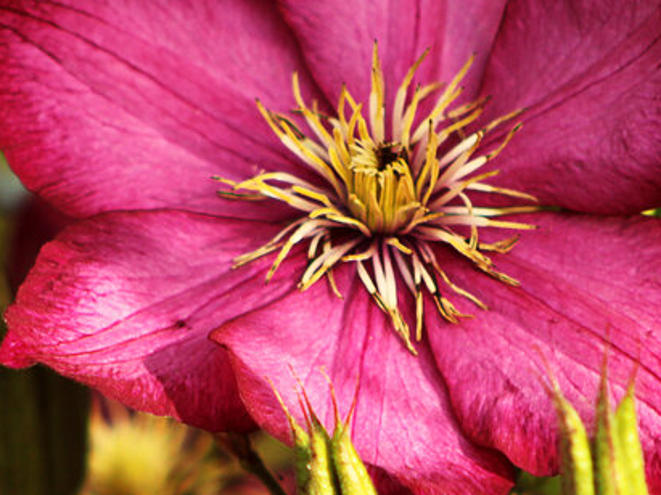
Give the depth of the magenta clematis flower at (385,166) relative to the camera. Measure in m. Round it. 0.36 metres
Distance between the flower center at (388,195) and the spot at (121,233) please
Measure in m. Round it. 0.04 metres
Say the depth of the spot at (378,20). Measure in m. Round it. 0.37 metres
Does the flower center at (388,195) fall at a range of less than 0.16 metres from the camera? Reply YES or NO. NO
Tell me the distance between the camera and the spot at (150,245). Measure in m. Round it. 0.34 metres
